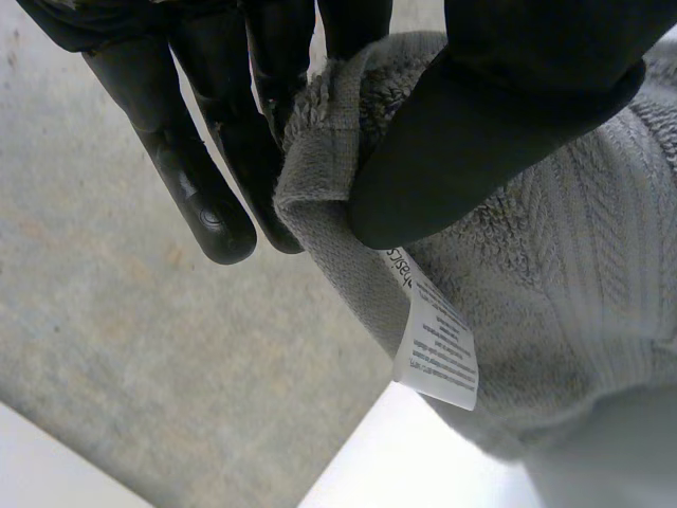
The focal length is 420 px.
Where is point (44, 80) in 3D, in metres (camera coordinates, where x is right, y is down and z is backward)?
(-0.438, -0.263, -0.612)

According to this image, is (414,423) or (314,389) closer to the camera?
(414,423)

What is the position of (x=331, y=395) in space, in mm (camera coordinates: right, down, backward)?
(-13, 227, -683)

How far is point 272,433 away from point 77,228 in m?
0.437

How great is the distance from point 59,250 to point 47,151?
0.484ft

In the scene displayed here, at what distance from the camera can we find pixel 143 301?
635 millimetres

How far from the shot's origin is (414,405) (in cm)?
58.8

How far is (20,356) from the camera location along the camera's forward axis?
0.606m

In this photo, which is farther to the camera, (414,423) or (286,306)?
(286,306)

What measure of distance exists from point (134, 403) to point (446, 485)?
0.471 meters

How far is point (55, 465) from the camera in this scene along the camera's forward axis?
0.574 meters

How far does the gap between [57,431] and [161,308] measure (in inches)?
9.16

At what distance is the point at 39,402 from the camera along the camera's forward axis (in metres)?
0.610

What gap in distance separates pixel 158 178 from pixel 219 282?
0.186 metres

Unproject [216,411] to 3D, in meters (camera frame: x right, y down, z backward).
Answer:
(-0.194, 0.242, -0.652)

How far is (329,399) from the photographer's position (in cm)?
68.2

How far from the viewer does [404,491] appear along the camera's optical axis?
0.480 m

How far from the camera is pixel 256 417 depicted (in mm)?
662

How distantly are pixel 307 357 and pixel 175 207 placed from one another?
316 millimetres

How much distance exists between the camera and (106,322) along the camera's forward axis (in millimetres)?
626
